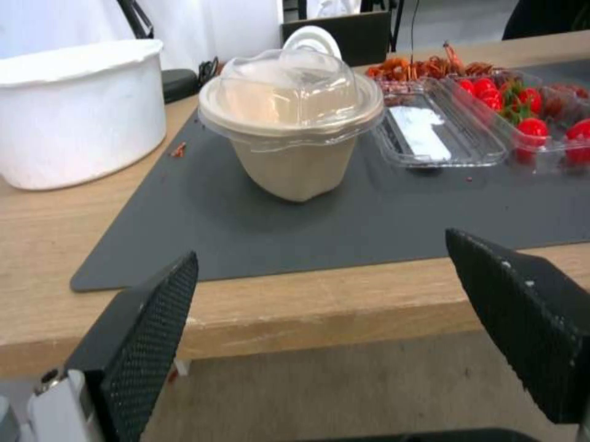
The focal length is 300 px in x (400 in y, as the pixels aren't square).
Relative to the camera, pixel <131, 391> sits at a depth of 7.5 centimetres.
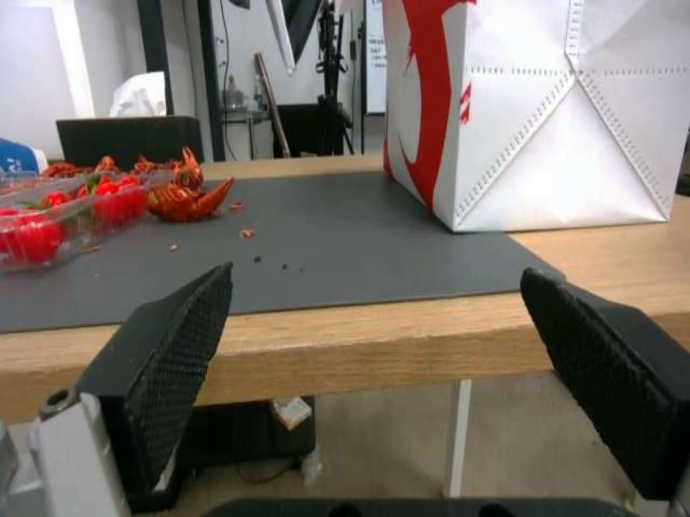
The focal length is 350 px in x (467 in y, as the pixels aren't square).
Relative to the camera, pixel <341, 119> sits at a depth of 207.4 centimetres.
